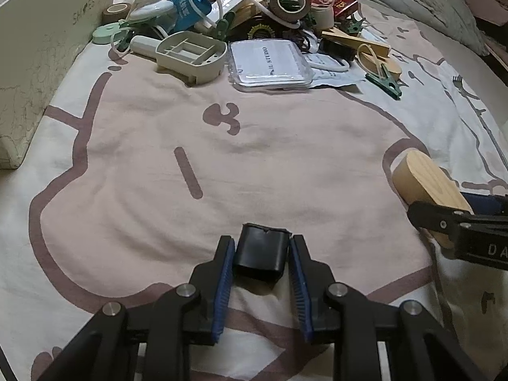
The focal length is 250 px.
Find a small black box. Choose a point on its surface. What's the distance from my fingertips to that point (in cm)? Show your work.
Where the fingertips would meet: pixel (258, 247), depth ≈ 13.1 cm
Small black box: pixel (261, 252), depth ≈ 11.3 cm
Forward = object depth − fingertip depth = 11.3 − 13.1 = -1.8 cm
Right of the fingertips ≈ 0.1 cm
Down from the fingertips ≈ -0.3 cm
Distance = √(forward² + right² + down²) = √((-1.8)² + 0.1² + (-0.3)²) = 1.8 cm
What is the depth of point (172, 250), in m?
0.118
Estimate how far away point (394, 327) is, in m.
0.063
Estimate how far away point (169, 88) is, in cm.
18.0
